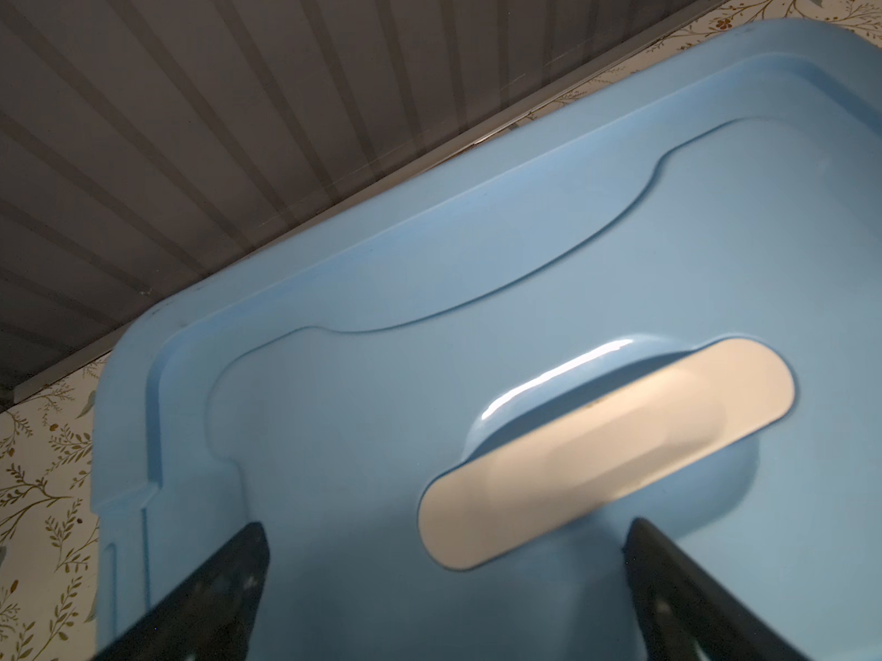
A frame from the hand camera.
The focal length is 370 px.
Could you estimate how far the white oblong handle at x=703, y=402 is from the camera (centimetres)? approximately 10.7 cm
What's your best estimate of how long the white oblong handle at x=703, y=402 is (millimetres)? approximately 116 mm
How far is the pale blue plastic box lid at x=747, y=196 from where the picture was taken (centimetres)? approximately 13.0 cm
